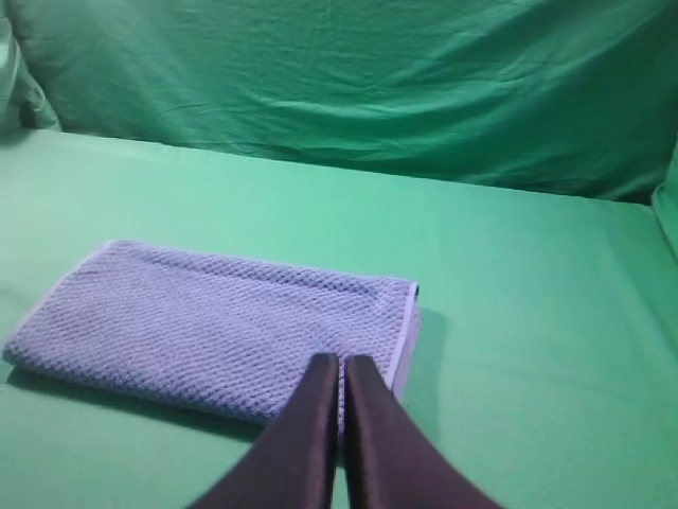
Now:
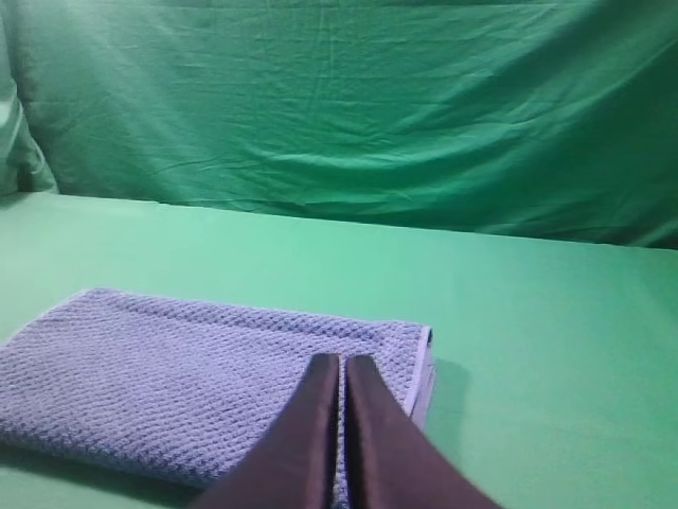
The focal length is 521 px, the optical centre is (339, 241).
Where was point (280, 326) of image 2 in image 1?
[287, 279]
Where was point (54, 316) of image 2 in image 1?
[87, 269]
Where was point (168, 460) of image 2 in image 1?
[204, 397]
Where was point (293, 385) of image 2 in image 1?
[302, 333]
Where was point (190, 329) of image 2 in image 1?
[208, 280]
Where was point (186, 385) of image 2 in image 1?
[212, 333]
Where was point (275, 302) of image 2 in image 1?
[281, 253]
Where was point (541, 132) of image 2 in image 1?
[527, 90]
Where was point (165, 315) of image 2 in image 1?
[185, 267]
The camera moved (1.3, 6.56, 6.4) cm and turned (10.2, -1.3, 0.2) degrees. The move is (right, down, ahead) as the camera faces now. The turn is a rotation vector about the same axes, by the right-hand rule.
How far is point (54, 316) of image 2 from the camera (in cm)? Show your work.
In image 1: (87, 269)
Lens distortion: small
With the camera's turn undone = (87, 269) rotated by (-10.2, 1.3, -0.2) degrees = (95, 364)
Parallax in y = 364 − 316 = 48 px
Pixels from centre = 364 − 241 = 123 px
Depth = (focal length × move down − pixels from centre × move ahead) / parallax = (521 × 6.56 − 123 × 6.4) / 48 = (3417.76 − 787.2) / 48 = 2630.56 / 48 = 54.8 cm
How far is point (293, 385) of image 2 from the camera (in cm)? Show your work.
In image 1: (302, 333)
Lens distortion: small
With the camera's turn undone = (302, 333) rotated by (-10.2, 1.3, -0.2) degrees = (313, 433)
Parallax in y = 433 − 385 = 48 px
Pixels from centre = 433 − 241 = 192 px
Depth = (focal length × move down − pixels from centre × move ahead) / parallax = (521 × 6.56 − 192 × 6.4) / 48 = (3417.76 − 1228.8) / 48 = 2188.96 / 48 = 45.6 cm
